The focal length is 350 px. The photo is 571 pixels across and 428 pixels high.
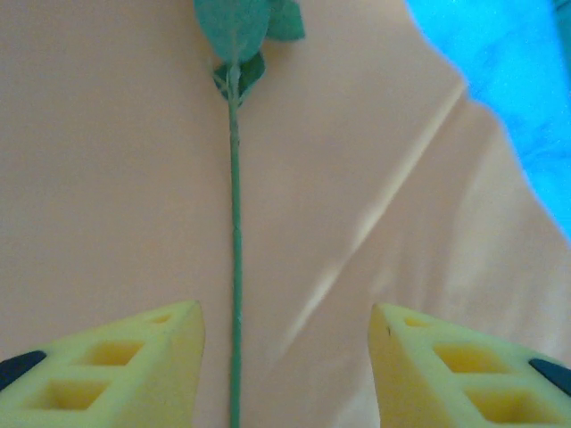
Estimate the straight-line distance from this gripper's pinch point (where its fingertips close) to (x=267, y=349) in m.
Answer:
0.118

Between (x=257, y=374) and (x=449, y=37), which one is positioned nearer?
(x=257, y=374)

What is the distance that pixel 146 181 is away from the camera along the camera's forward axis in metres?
0.185

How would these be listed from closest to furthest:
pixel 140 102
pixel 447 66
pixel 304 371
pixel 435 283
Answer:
pixel 140 102, pixel 304 371, pixel 435 283, pixel 447 66

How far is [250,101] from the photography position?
219 millimetres

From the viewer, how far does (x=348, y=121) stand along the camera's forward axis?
25.0cm

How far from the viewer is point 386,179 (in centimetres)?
25.9

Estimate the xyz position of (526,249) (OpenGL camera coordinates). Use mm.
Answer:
(226, -34, -322)

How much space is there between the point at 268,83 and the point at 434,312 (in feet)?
0.671

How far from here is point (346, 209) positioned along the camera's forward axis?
23.9 cm

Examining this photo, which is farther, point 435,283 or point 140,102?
point 435,283

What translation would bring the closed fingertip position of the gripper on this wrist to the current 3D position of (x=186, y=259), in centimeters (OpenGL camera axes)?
(-5.4, 0.5, -9.3)

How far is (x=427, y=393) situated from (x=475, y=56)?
360 mm

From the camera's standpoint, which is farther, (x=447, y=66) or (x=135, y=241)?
(x=447, y=66)

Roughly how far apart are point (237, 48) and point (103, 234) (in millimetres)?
126

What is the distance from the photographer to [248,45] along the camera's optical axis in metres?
0.203

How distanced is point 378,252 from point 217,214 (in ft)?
0.387

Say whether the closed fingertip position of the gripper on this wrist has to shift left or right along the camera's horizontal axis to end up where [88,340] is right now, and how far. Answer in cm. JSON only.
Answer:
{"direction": "left", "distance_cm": 4.0}

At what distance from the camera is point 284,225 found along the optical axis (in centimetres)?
21.7

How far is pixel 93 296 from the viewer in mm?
167

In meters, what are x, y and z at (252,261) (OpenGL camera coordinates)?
(-0.019, -0.029, -0.205)

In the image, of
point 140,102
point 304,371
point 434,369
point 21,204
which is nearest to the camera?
point 434,369

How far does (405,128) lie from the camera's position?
0.900 feet

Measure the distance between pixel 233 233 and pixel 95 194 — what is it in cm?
7.4

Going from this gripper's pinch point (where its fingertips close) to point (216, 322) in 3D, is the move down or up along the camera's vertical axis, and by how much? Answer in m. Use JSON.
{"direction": "down", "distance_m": 0.031}

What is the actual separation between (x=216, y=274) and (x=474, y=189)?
0.235 m

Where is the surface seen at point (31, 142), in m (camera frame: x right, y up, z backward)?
(-0.121, 0.034, -0.165)
